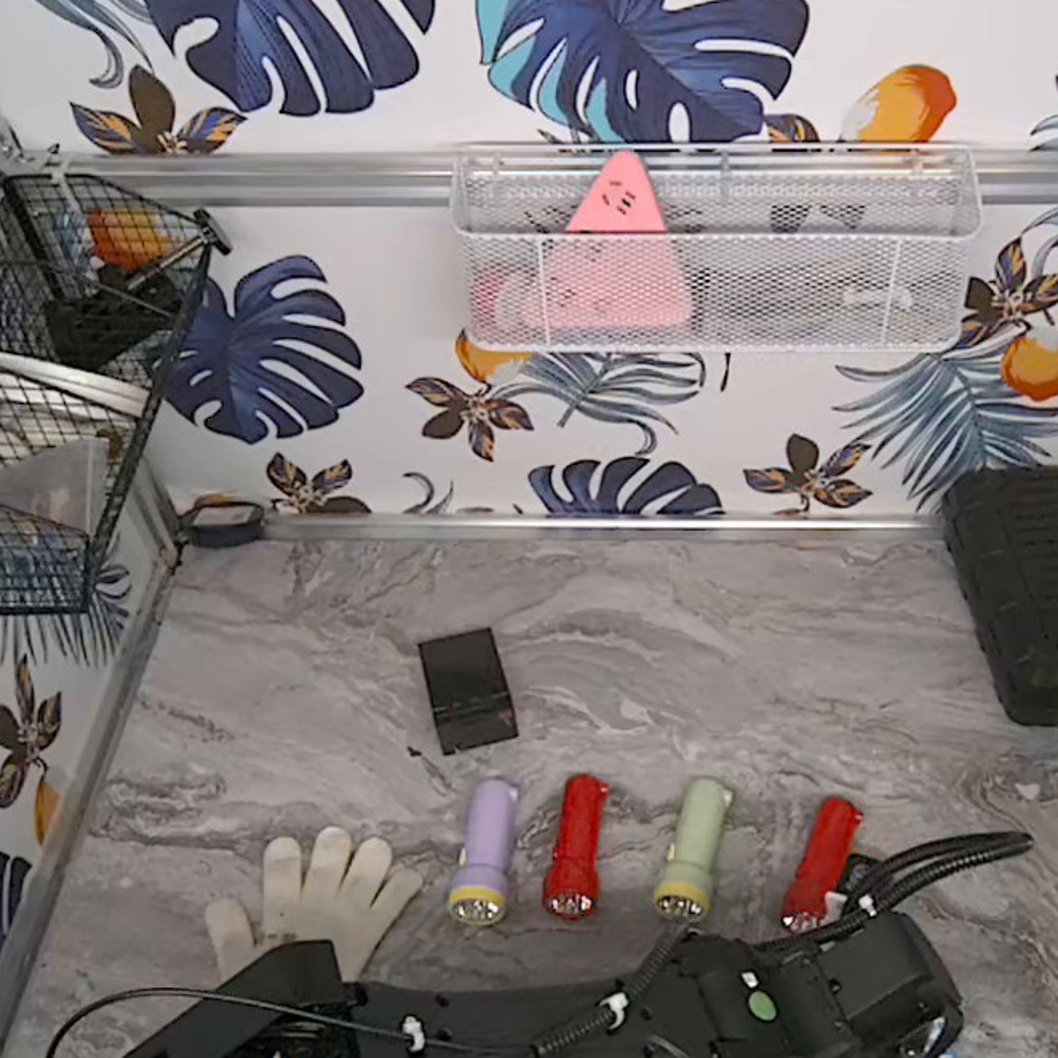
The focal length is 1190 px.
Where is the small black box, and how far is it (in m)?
(464, 675), 1.074 m
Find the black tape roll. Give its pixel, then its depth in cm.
(213, 520), 123.2 cm
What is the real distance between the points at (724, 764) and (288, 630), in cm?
45.1
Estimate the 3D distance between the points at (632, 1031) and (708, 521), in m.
0.80
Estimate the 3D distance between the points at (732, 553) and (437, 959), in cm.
51.1
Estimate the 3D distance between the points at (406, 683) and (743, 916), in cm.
39.1
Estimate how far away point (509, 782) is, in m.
1.03
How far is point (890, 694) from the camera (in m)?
1.11
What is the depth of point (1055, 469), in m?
1.22
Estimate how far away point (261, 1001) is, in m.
0.47
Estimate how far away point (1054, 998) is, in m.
0.93
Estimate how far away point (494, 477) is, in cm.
124.5
